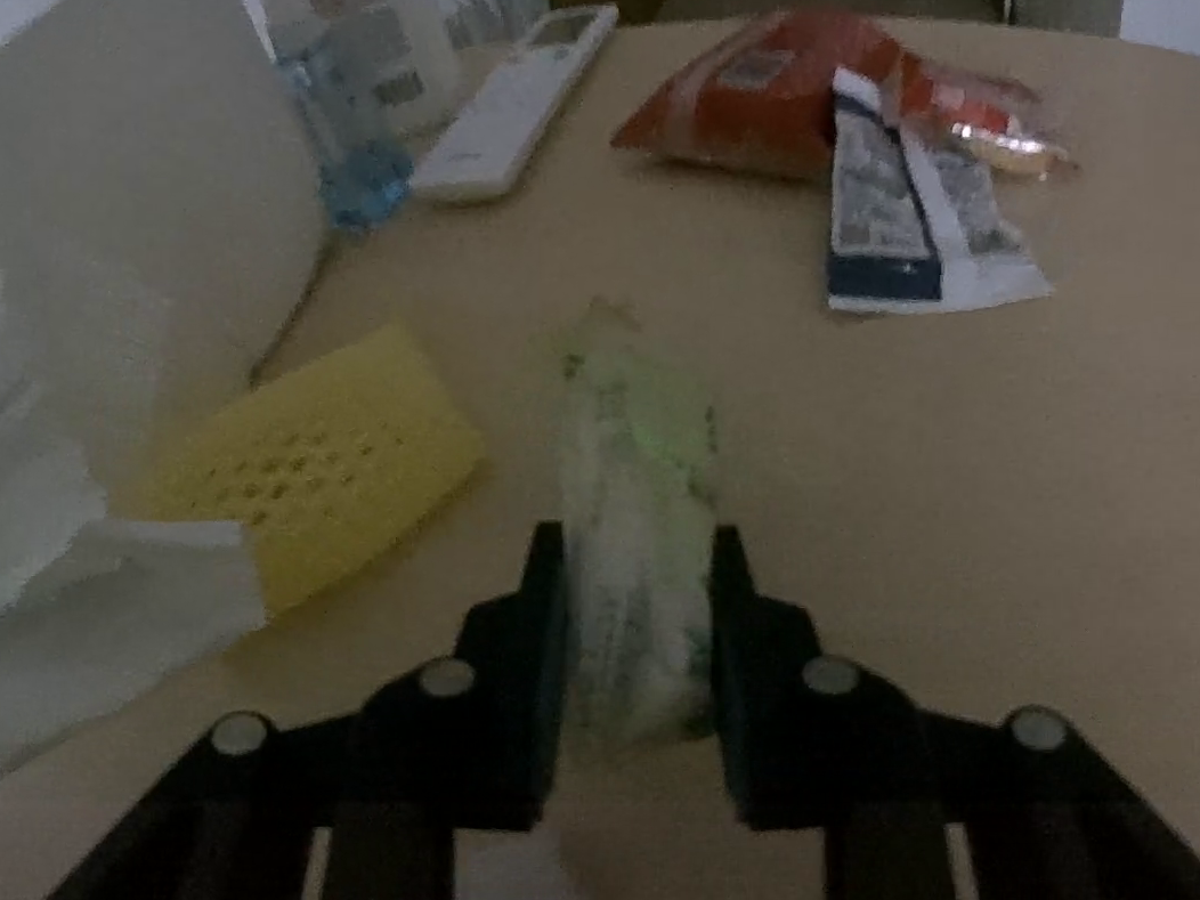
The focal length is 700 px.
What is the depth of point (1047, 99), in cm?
27.4
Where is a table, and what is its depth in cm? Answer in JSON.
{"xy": [1148, 502], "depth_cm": 14.7}
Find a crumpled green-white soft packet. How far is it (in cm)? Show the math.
Pixel: (634, 502)
Edge pixels: (561, 523), (715, 523)
Span in pixels = 715 − 561 = 154 px
True span ≈ 2.5 cm
Distance = focal length × true span / span in pixels = 700 × 2.5 / 154 = 11.4 cm
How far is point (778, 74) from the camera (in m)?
0.245
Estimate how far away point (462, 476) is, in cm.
18.6
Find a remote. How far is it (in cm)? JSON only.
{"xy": [520, 103], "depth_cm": 31.2}
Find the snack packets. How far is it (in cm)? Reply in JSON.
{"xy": [862, 126], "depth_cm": 24.3}
